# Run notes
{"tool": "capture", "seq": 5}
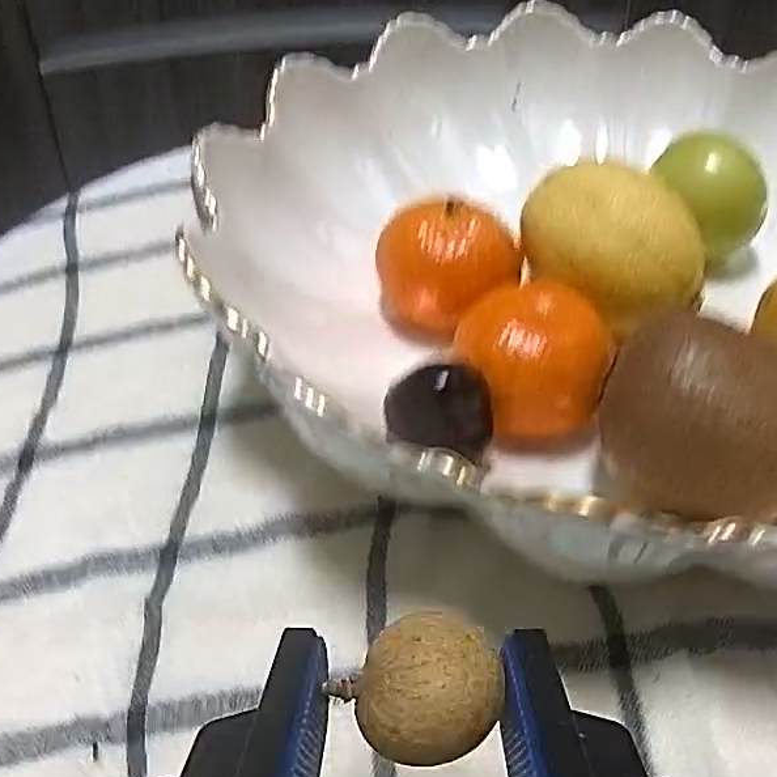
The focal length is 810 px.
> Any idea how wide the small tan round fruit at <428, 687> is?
About 1.0 inches.
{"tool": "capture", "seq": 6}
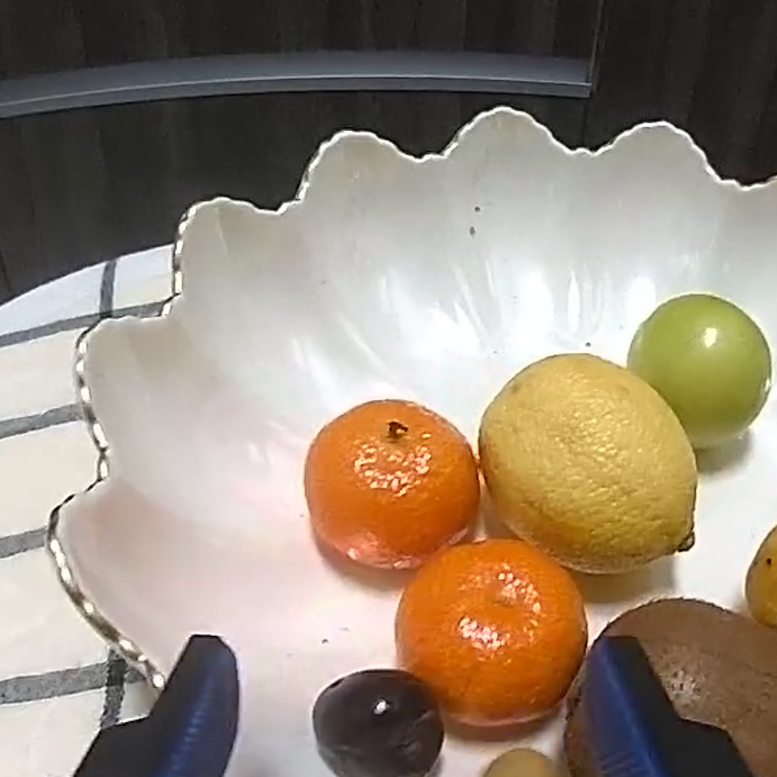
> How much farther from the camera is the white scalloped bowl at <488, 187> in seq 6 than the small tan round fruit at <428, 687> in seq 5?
7.2 inches.
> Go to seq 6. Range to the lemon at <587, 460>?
About 7.7 inches.
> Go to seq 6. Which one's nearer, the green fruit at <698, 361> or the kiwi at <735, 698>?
The kiwi.
